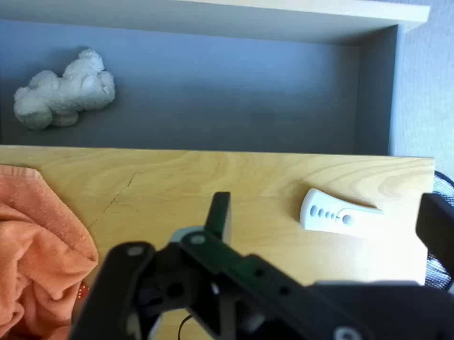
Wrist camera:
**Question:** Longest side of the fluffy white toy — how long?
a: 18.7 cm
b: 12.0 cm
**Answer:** a

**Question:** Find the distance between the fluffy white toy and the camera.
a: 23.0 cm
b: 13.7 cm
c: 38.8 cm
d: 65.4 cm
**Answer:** d

